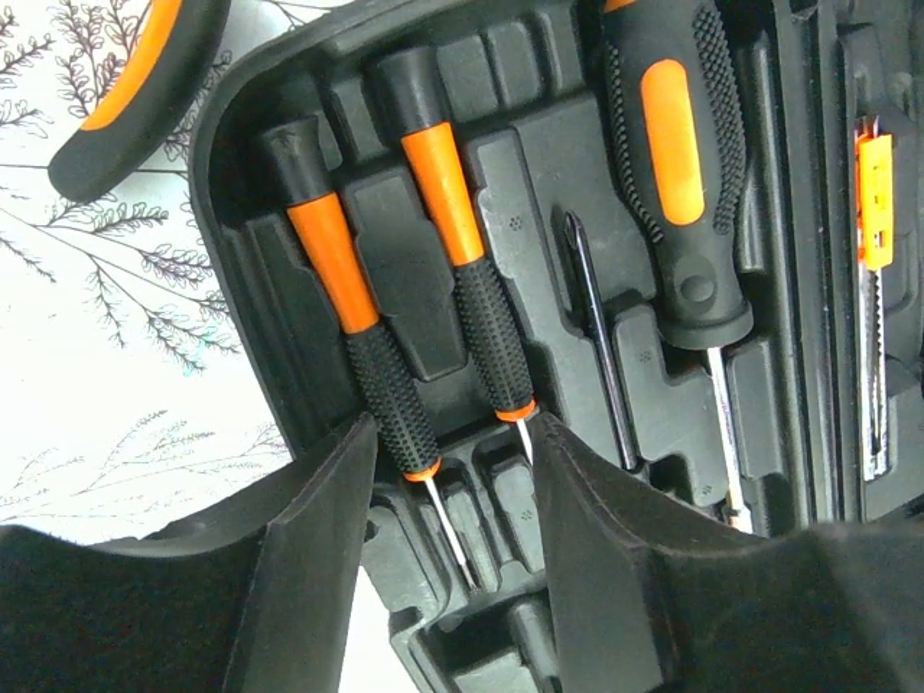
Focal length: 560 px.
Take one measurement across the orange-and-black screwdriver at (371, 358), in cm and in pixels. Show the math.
Actual size ≈ 1.2 cm
Edges: (352, 366), (398, 349)
Size in the image = √((398 − 352)² + (366 − 349)²) = 49 px
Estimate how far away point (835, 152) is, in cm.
14.9
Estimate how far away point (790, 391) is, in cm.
17.6
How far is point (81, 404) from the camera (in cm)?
14.6
